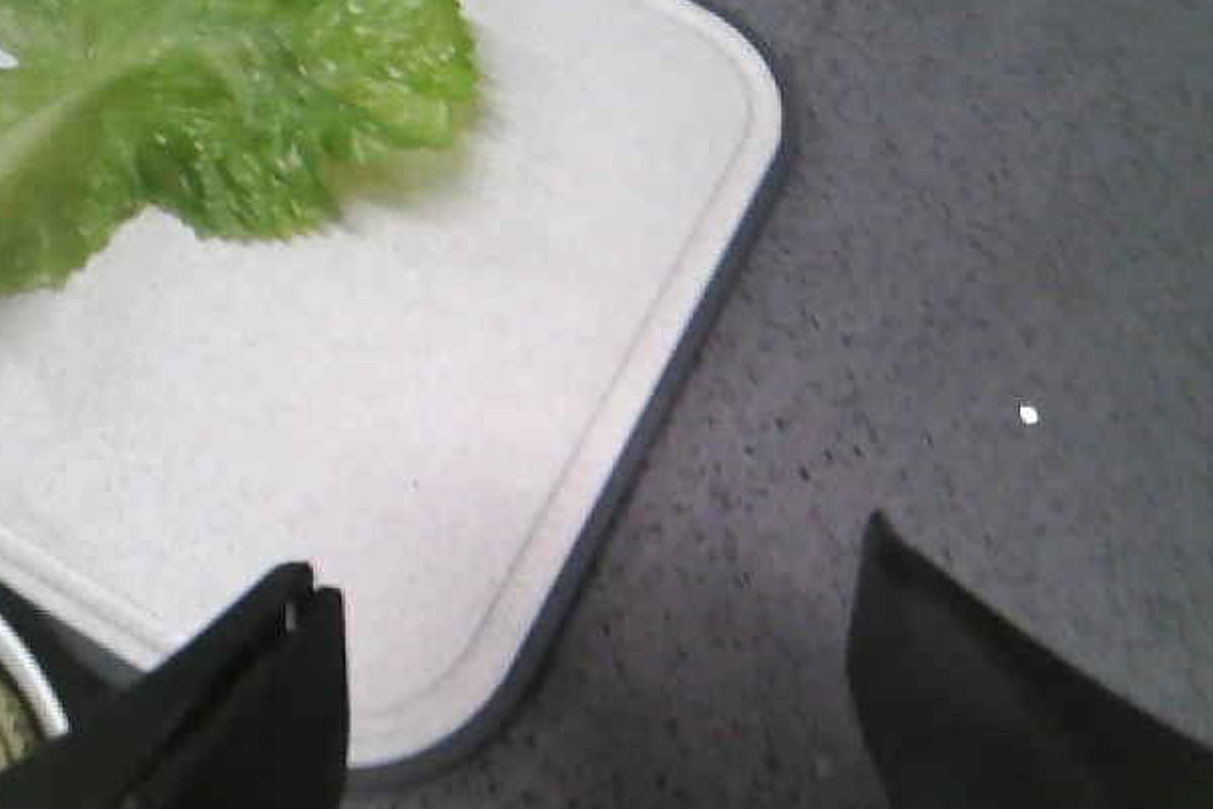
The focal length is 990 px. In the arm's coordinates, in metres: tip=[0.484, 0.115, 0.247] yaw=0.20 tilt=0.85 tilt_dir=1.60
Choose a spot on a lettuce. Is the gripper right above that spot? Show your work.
Lettuce: at (211, 59)
Spot straight below the gripper: (497, 745)
Gap right in the picture ~ -0.078 m
Gap up in the picture ~ 0.154 m
Picture right, in the arm's axes = (cos(yaw), sin(yaw)) = (cos(0.20), sin(0.20)) = (0.980, 0.199)
Picture up, in the arm's axes = (-sin(yaw), cos(yaw)) = (-0.199, 0.980)
Move = gap right * picture right + gap up * picture up = -0.078 * (0.980, 0.199) + 0.154 * (-0.199, 0.980) = (-0.107, 0.135) m
Target = tip + move = (0.484, 0.115) + (-0.107, 0.135) = (0.377, 0.250) m
Distance to move = sqrt((-0.107)**2 + 0.135**2) = 0.172 m
Lined up (within 0.02 m)? 0.172 >= 0.02, so no
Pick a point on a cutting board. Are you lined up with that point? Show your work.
Cutting board: at (400, 400)
Spot straight below the gripper: (497, 745)
Gap right in the picture ~ -0.026 m
Gap up in the picture ~ 0.077 m
Picture right, in the arm's axes = (cos(yaw), sin(yaw)) = (cos(0.20), sin(0.20)) = (0.980, 0.199)
Picture up, in the arm's axes = (-sin(yaw), cos(yaw)) = (-0.199, 0.980)
Move = gap right * picture right + gap up * picture up = -0.026 * (0.980, 0.199) + 0.077 * (-0.199, 0.980) = (-0.041, 0.070) m
Target = tip + move = (0.484, 0.115) + (-0.041, 0.070) = (0.443, 0.185) m
Distance to move = sqrt((-0.041)**2 + 0.070**2) = 0.081 m
Lined up (within 0.02 m)? 0.081 >= 0.02, so no
